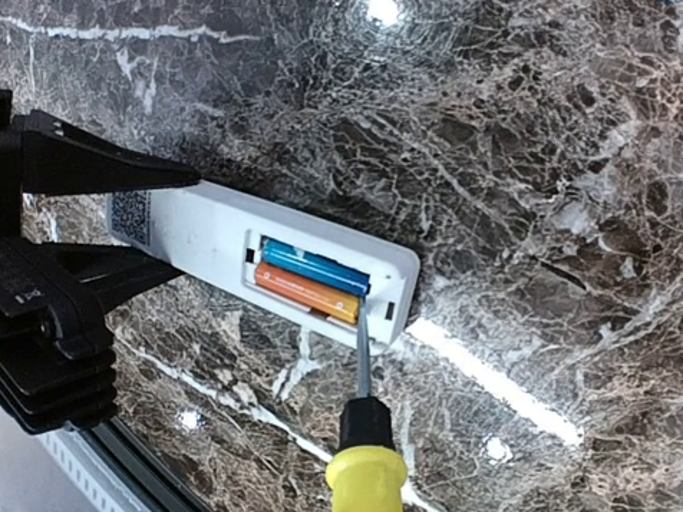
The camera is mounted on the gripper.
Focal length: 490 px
Question: The surface at <434, 504> farther than the surface at <535, 453> by (inches)?
Answer: 1.0

Question: Checking: how far is the surface at <653, 511> from the surface at <93, 324> (inches)?
Answer: 7.8

Question: Which of these two is further from the camera: the surface at <17, 433>, the surface at <33, 171>?
Answer: surface at <17, 433>

Question: Is it more than 6.5 inches from the camera to the surface at <93, 324>? Reply YES or NO.
Answer: NO

Question: Where along the depth axis is the surface at <622, 73>, counting from the camera (inches)?
Answer: 5.1

